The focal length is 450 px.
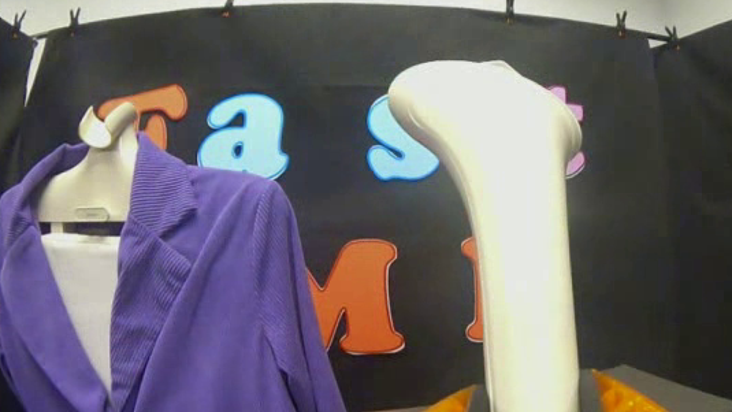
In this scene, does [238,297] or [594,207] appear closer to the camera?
[238,297]

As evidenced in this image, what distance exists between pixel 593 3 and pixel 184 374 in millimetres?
2426

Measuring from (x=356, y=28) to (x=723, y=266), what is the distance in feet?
4.416

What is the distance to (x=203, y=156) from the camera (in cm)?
109.4

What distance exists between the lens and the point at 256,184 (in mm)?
460

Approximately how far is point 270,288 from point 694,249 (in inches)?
49.58

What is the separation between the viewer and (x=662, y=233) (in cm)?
113.0

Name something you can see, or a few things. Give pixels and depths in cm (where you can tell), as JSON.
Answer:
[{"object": "garment steamer", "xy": [513, 290], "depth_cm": 12.7}, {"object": "white mannequin form", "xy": [85, 247]}, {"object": "purple jacket", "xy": [199, 346], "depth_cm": 39.8}]

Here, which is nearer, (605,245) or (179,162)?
(179,162)

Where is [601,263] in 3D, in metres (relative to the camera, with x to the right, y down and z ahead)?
(0.641, 0.190, 1.109)

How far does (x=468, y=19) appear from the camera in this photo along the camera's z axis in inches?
48.34

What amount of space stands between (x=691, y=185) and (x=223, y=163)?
1.351 meters

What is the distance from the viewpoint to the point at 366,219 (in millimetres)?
1080

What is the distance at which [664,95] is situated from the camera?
1211mm

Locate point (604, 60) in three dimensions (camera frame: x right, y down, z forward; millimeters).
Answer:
(734, -554, 1229)

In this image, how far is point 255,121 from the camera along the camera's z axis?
3.661ft

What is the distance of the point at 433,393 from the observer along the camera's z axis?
1.032m

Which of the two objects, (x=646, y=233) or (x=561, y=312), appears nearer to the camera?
(x=561, y=312)
